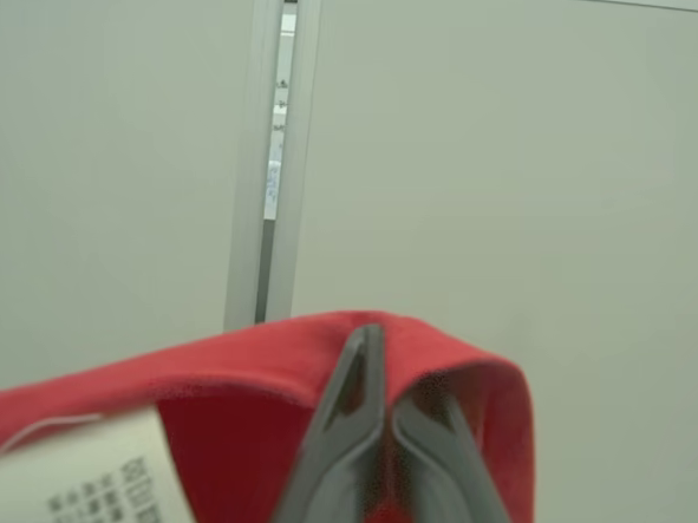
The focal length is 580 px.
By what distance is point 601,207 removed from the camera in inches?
28.60

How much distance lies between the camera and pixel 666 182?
721 millimetres

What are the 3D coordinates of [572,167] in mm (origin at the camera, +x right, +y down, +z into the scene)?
(282, -118, 733)

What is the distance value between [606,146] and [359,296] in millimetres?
363

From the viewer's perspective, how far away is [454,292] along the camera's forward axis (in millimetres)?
736

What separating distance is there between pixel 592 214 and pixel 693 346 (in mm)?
209

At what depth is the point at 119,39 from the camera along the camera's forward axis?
0.755m

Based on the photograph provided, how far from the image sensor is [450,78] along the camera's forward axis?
29.62 inches

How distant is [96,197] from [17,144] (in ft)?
0.397

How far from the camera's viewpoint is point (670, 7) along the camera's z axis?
739 mm

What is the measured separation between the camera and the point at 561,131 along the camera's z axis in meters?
0.737

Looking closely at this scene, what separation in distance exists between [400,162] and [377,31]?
171mm

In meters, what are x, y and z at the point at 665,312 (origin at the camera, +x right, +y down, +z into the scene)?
(0.398, 0.064, 0.713)

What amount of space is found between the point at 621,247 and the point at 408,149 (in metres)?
0.295

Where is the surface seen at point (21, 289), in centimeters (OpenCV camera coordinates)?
(-41.0, 3.7, 74.8)

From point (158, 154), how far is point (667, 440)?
73.2 cm

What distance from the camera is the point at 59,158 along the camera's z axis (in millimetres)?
753

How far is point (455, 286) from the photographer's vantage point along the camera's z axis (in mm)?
736
